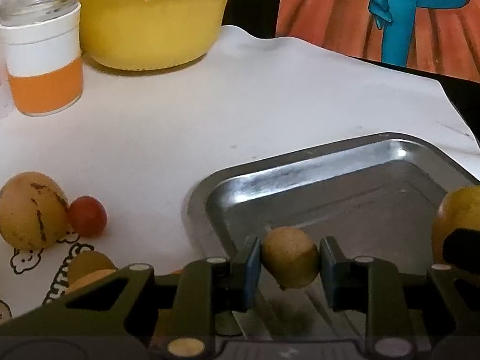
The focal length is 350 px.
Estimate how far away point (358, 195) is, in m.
0.243
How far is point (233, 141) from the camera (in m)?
0.284
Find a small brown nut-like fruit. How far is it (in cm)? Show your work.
Position in the image: (287, 253)
Endpoints: (271, 273), (311, 240)
Size in pixels = sqrt((311 - 271)^2 + (273 - 240)^2) = 52 px
True size: about 2.1 cm
Depth = focal length * true size / size in pixels = 350 * 2.1 / 52 = 14.1 cm
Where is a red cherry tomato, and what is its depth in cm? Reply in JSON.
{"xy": [86, 215], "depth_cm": 17.2}
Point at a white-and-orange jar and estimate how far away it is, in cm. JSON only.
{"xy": [39, 30], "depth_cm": 22.3}
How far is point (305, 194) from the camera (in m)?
0.239
